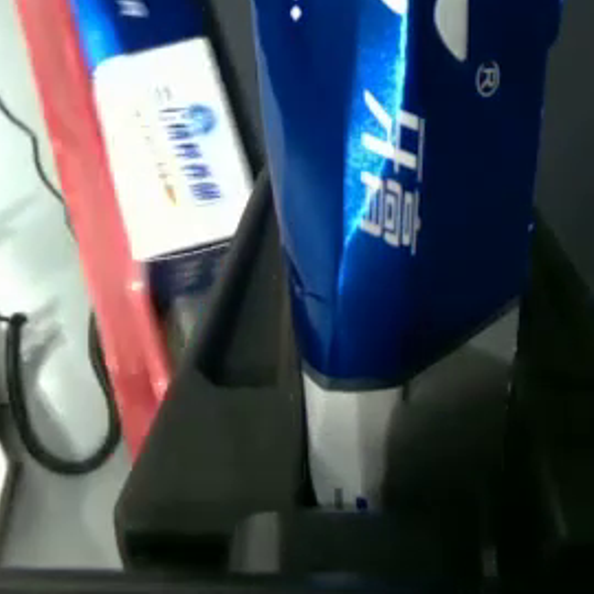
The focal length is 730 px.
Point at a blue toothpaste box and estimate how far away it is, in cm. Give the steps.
Location: (181, 177)
Edge pixels: (86, 55), (203, 25)
Size in pixels = sqrt((203 - 86)^2 + (55 - 25)^2) = 121 px
Physical size: about 3.9 cm
Distance from the camera = focal length * physical size / size in pixels = 730 * 3.9 / 121 = 23.5 cm
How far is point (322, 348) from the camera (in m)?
0.074
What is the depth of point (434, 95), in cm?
6.4
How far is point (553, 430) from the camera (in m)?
0.075
